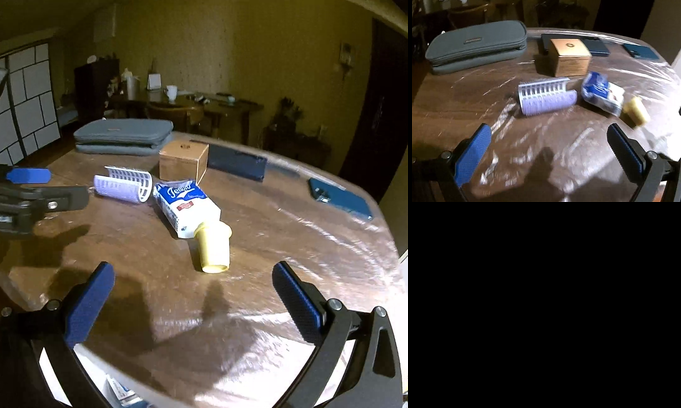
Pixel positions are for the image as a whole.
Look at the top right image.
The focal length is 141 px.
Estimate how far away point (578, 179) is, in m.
0.136
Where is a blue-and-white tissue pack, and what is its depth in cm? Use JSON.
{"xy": [602, 93], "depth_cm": 18.7}
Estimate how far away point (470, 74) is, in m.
0.228
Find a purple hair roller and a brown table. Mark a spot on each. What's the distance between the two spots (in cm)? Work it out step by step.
Purple hair roller: pixel (547, 97), depth ≈ 17.3 cm
Brown table: pixel (453, 103), depth ≈ 18.3 cm
Offset in the image plane ≈ 14.8 cm
Depth offset = 18.3 - 17.3 = 1.0 cm
Straight-line distance = sqrt(offset in the image plane^2 + depth offset^2) = sqrt(14.8^2 + 1.0^2) = 14.8 cm
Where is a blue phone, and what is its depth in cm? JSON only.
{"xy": [640, 51], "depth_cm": 35.7}
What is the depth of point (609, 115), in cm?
20.1
